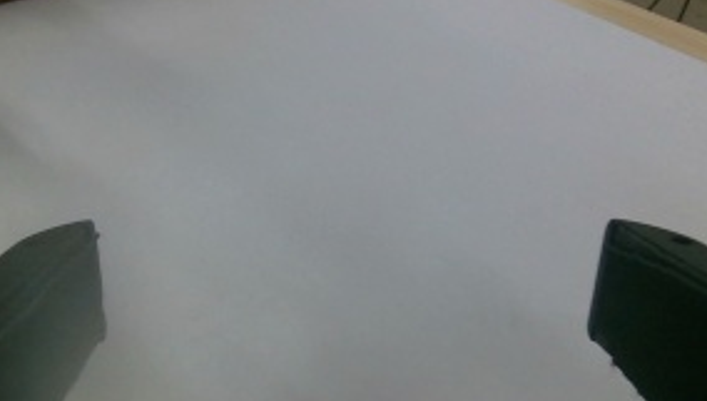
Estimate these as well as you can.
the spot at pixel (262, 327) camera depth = 17.3 centimetres
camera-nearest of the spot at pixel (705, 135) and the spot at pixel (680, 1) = the spot at pixel (705, 135)
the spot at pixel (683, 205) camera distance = 24.8 centimetres
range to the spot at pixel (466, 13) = 35.2 centimetres
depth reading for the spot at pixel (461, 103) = 28.0 centimetres
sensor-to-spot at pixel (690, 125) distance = 29.5 centimetres
